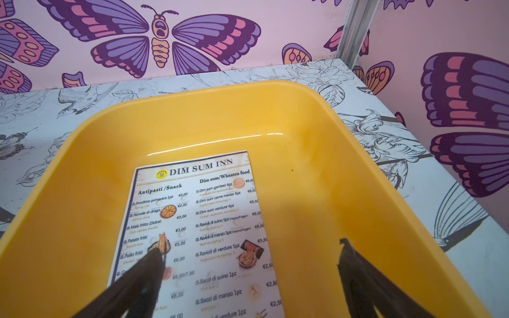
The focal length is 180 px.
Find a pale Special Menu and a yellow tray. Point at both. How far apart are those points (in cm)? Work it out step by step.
Pale Special Menu: at (193, 214), depth ≈ 18.6 cm
Yellow tray: at (327, 197), depth ≈ 18.3 cm
Gap across the image ≈ 13.9 cm
Depth gap = 18.6 - 18.3 = 0.3 cm
Distance = √(gap across the image² + depth gap²) = √(13.9² + 0.3²) = 13.9 cm
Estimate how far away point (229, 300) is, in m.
0.14
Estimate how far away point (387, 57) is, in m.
0.32
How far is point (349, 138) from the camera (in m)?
0.15
